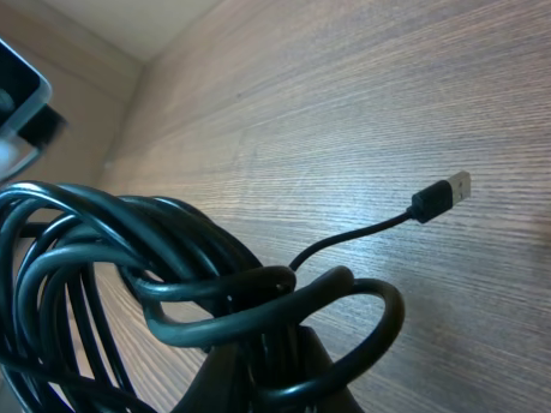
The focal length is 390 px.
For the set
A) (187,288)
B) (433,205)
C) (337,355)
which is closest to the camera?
(187,288)

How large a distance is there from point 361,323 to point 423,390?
0.164ft

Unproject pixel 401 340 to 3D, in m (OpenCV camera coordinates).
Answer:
(0.067, 0.072, 0.209)

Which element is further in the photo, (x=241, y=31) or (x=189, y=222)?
(x=241, y=31)

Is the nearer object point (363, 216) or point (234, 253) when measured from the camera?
point (234, 253)

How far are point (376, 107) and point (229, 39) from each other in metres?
0.366

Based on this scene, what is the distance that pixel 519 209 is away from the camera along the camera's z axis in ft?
0.611

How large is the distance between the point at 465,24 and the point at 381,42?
0.233ft

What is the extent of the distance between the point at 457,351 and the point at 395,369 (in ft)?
0.116

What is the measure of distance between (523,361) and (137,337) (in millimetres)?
401

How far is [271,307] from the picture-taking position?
7.5 centimetres

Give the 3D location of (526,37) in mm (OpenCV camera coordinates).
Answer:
(140, -94, 215)

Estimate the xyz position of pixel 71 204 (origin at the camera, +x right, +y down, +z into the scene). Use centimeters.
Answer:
(-5.0, 0.0, 9.5)

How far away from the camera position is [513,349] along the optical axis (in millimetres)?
168

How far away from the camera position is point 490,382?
0.171 meters

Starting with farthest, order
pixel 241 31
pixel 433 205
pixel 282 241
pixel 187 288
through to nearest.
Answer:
pixel 241 31 > pixel 282 241 > pixel 433 205 > pixel 187 288

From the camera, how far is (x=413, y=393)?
19.4 cm

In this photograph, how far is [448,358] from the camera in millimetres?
187

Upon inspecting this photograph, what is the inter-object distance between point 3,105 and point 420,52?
0.255 m

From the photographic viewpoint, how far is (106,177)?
2.804ft

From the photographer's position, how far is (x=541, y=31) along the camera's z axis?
20.9cm

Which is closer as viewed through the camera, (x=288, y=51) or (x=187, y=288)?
(x=187, y=288)

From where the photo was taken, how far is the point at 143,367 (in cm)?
41.7
